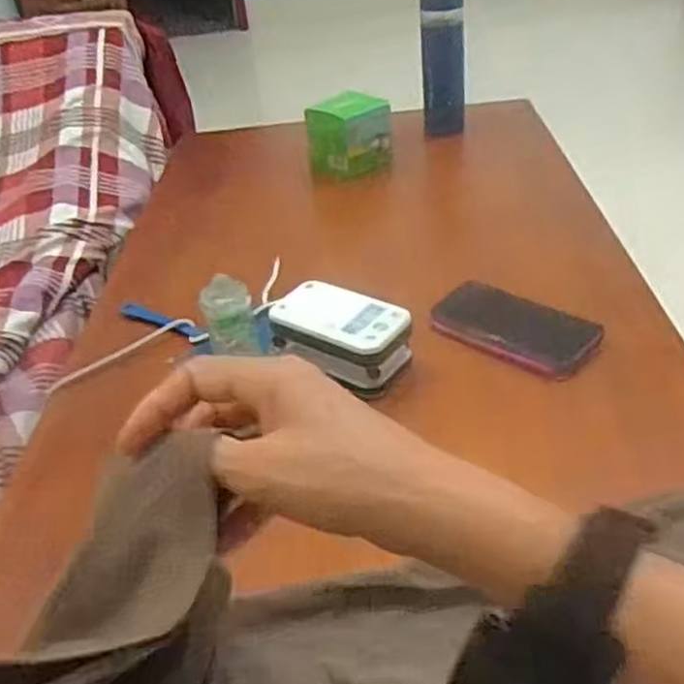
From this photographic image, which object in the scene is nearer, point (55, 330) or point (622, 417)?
point (622, 417)

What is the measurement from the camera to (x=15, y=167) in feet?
4.217

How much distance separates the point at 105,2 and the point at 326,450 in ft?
8.384

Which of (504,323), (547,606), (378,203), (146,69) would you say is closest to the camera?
(547,606)

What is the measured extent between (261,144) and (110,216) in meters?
0.269

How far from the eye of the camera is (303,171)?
1.211m

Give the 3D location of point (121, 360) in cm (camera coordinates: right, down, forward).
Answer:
(-22.1, 1.9, 76.9)

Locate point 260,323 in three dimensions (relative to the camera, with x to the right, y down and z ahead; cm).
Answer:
(-7.9, -1.8, 73.6)

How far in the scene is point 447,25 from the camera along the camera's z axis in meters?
1.102

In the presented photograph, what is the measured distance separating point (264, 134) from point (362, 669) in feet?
3.276

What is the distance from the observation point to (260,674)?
472 millimetres

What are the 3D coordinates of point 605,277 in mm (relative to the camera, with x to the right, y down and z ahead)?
(276, -68, 799)

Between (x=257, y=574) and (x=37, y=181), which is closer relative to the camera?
(x=257, y=574)

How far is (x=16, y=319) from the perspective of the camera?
3.167 ft

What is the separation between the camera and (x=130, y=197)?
4.080 ft

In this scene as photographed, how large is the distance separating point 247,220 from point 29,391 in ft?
1.140

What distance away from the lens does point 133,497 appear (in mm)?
322

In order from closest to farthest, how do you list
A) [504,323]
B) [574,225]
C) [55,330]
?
[504,323] < [574,225] < [55,330]

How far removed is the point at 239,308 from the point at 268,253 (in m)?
0.253

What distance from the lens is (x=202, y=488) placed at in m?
0.306

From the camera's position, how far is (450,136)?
121.3cm

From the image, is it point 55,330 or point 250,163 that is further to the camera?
point 250,163

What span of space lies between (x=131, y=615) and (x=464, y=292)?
54.2 centimetres
